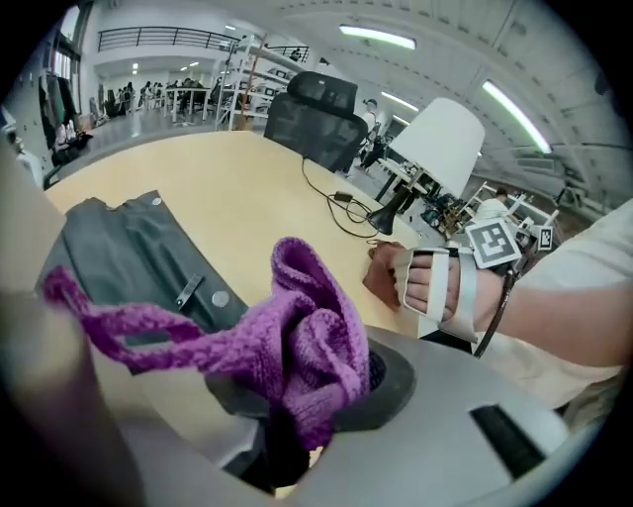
### which is nearer, the lamp seen at <435, 149> or pixel <305, 165>
the lamp seen at <435, 149>

### Quick one: depth of pixel <286, 156>?
54.5 cm

### Would you say pixel <211, 224> sits under 16 cm away from the camera? Write 1 for yes and 0 for no.
0

### What's the camera's distance to pixel <240, 140>?
53.2 cm

### What's the depth to pixel <224, 207>?
24.9 cm

